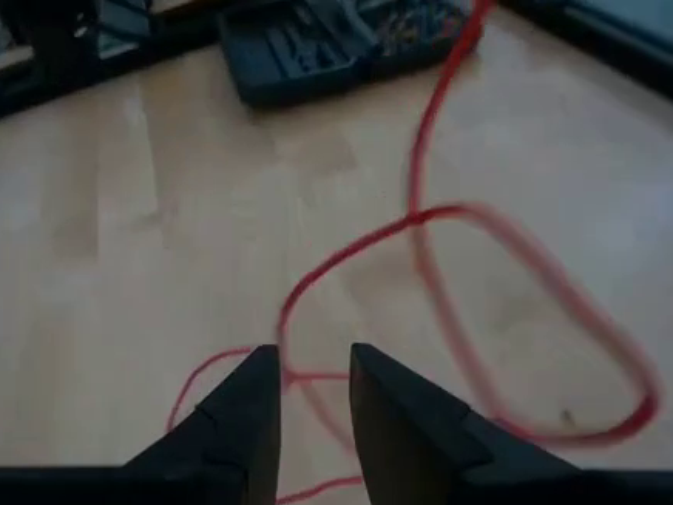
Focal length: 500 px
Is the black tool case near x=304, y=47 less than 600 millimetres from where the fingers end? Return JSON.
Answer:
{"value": true}
